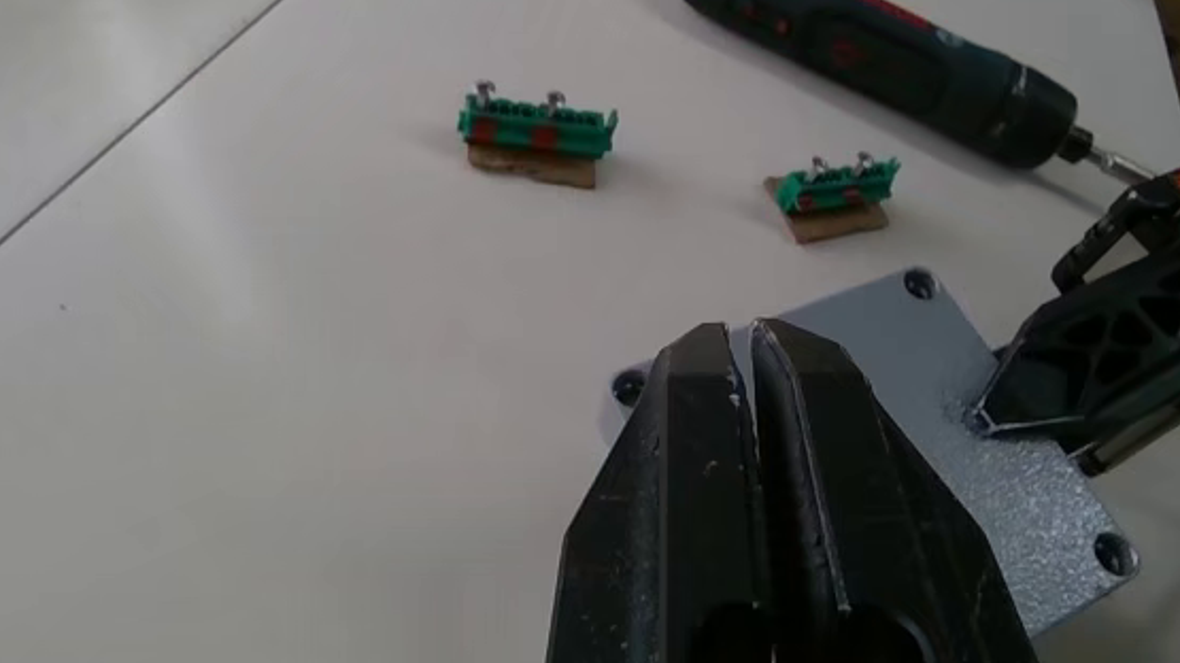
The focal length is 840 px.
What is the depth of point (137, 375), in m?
0.19
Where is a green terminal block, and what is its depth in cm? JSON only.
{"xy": [547, 126], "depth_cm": 26.4}
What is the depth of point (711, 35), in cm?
35.1
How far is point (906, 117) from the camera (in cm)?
36.0
